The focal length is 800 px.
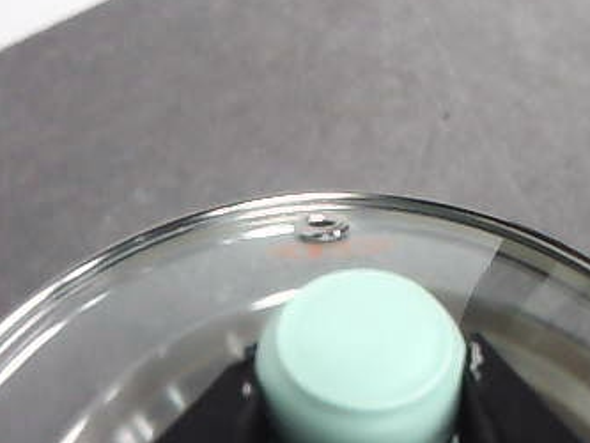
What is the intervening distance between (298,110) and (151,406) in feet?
1.19

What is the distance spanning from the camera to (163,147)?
19.30 inches

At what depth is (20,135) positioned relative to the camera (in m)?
0.51

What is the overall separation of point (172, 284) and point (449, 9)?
0.47m

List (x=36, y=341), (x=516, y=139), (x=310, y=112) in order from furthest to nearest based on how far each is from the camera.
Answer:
(x=310, y=112) → (x=516, y=139) → (x=36, y=341)

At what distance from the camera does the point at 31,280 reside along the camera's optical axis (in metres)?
0.42

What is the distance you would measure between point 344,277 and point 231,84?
1.418ft

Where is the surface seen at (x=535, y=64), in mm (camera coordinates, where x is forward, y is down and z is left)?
(530, -106, -163)

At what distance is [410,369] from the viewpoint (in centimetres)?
10.1

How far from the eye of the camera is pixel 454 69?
1.739ft

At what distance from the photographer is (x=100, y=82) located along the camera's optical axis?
541mm

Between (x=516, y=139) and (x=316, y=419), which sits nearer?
(x=316, y=419)

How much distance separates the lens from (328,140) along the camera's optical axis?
486mm

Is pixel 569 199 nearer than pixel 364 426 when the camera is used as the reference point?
No

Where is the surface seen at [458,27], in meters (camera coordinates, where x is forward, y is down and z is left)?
(0.567, -0.140, -0.117)

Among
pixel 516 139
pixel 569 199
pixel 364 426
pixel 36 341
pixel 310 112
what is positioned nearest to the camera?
pixel 364 426

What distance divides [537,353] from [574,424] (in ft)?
0.05

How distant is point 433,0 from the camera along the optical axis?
1.954 ft

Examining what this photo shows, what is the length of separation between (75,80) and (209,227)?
401mm

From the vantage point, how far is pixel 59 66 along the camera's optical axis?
55.8 cm

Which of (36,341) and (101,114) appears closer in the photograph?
(36,341)

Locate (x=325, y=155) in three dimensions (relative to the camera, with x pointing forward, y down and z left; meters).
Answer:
(0.477, -0.040, -0.018)

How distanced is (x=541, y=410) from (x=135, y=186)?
1.288 feet
